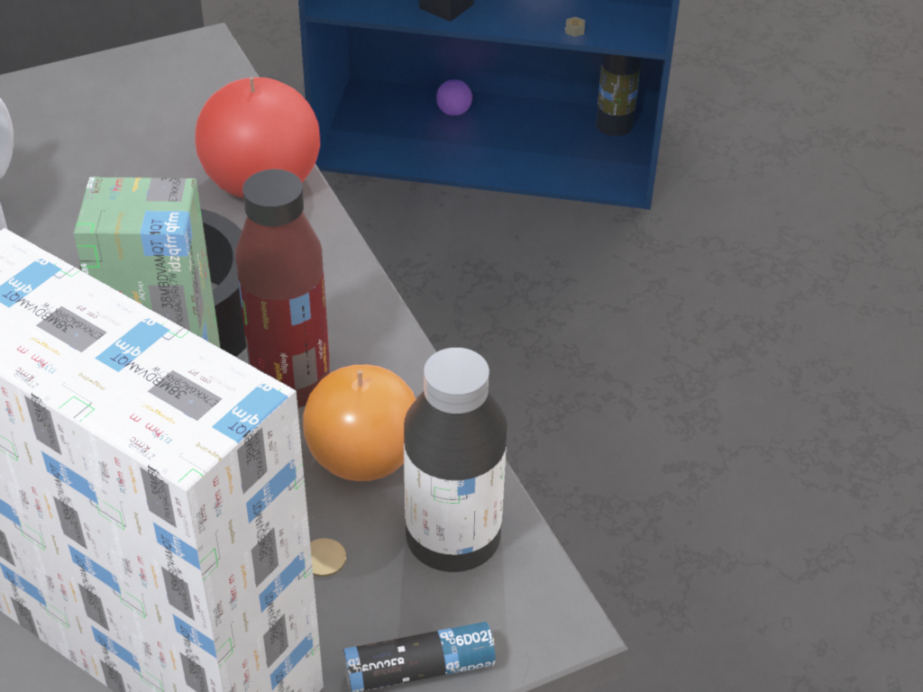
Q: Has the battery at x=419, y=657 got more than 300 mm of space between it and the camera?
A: Yes.
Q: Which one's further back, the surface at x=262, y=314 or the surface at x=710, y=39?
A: The surface at x=710, y=39.
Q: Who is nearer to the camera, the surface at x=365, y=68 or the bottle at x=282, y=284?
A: The bottle at x=282, y=284.
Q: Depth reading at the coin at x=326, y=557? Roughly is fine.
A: 748 mm.
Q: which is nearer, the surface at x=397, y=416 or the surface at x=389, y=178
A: The surface at x=397, y=416.
